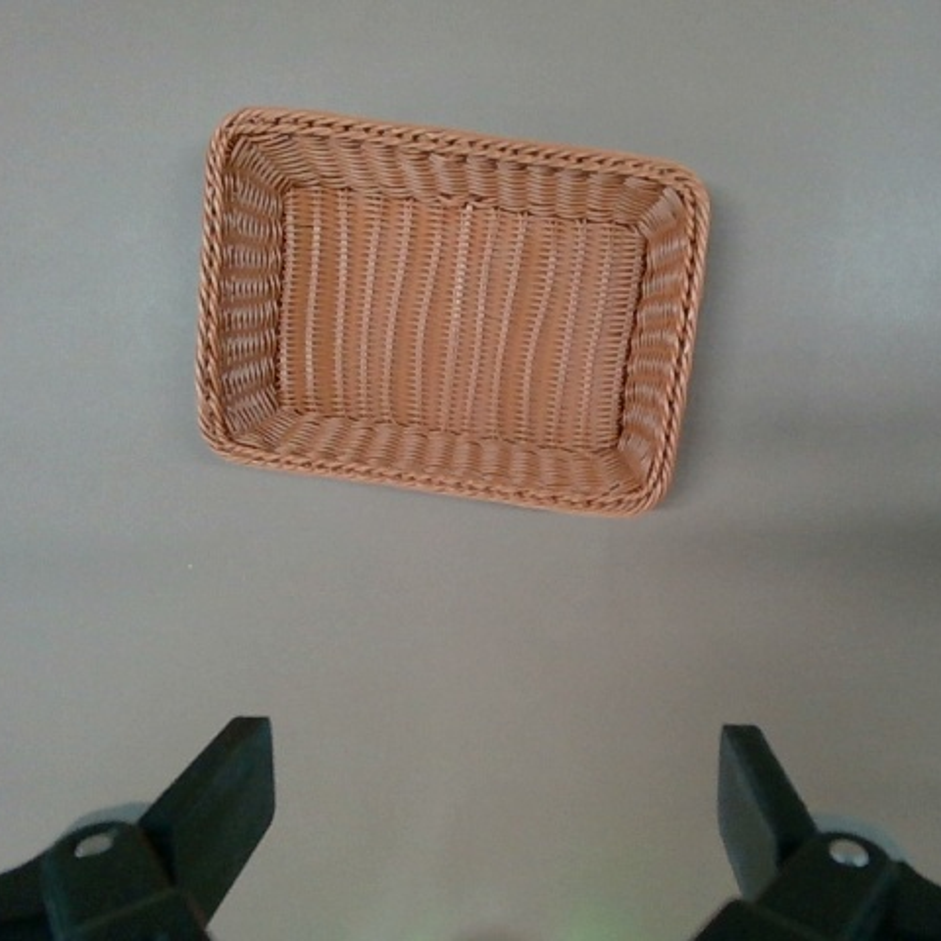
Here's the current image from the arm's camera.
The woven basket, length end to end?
13.6in or so.

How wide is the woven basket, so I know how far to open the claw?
9.6in wide.

